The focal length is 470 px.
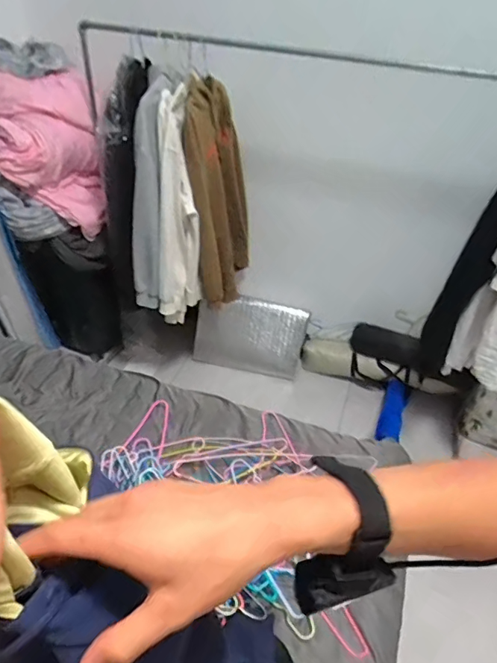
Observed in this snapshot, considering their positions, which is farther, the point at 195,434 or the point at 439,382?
the point at 439,382

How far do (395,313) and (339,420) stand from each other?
552mm

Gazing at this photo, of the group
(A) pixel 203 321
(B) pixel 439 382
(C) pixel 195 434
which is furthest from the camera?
(A) pixel 203 321

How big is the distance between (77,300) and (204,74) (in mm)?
1051

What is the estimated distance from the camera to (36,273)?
6.376 ft

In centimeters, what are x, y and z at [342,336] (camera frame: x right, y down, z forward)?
(46.3, 2.7, 230.4)

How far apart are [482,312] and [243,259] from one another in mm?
966

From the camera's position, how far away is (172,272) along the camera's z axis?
1.728 metres

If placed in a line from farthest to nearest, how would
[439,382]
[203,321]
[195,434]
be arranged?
[203,321]
[439,382]
[195,434]

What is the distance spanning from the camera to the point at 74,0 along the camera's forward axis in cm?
179.9

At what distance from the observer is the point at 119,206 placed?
1.644 metres

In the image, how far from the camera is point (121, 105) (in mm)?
1534

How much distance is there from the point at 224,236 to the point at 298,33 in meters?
0.671

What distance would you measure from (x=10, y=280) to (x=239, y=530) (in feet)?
6.157

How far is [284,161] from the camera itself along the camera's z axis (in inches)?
68.41

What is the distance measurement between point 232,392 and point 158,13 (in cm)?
158.7

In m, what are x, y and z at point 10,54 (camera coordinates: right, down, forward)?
(-0.881, -1.021, 1.749)

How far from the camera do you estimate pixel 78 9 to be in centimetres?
182.0

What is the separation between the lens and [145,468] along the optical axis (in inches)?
48.42

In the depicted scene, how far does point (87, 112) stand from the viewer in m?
1.814

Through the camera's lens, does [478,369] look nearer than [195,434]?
No

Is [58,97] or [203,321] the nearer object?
[58,97]

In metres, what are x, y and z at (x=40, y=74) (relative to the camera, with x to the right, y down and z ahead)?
(-0.778, -0.962, 1.772)
